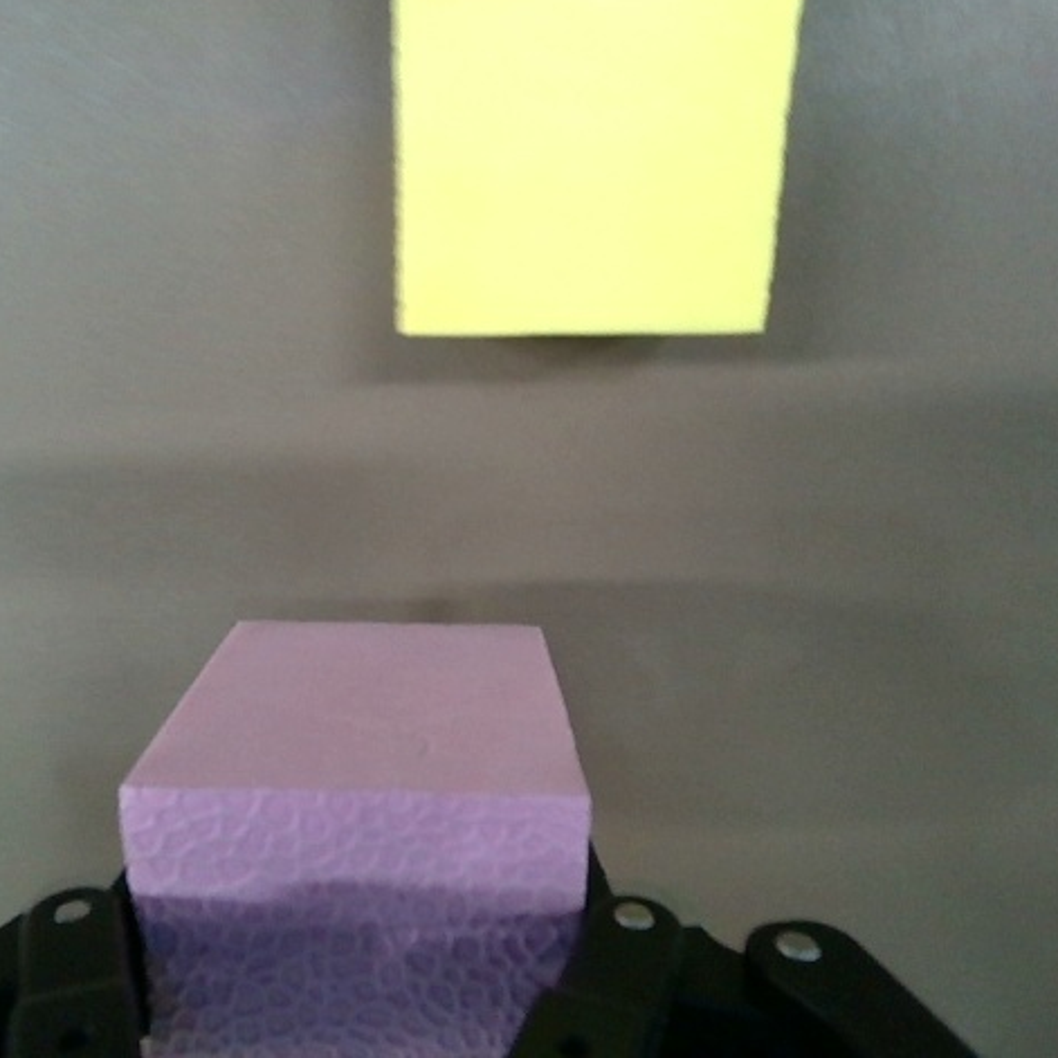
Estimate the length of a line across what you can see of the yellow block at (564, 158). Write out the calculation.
True span: about 6.2 cm
Opposite edges: (396, 158), (782, 158)
Apparent span = 782 - 396 = 386 px
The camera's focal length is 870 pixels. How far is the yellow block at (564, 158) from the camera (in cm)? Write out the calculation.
Distance = focal length * true span / apparent span = 870 * 6.2 / 386 = 14.0 cm
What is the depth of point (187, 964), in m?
0.115
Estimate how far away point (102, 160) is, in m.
0.203
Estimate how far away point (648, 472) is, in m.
0.218
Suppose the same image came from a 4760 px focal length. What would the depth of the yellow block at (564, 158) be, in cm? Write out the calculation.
Distance = focal length * true span / apparent span = 4760 * 6.2 / 386 = 76.5 cm
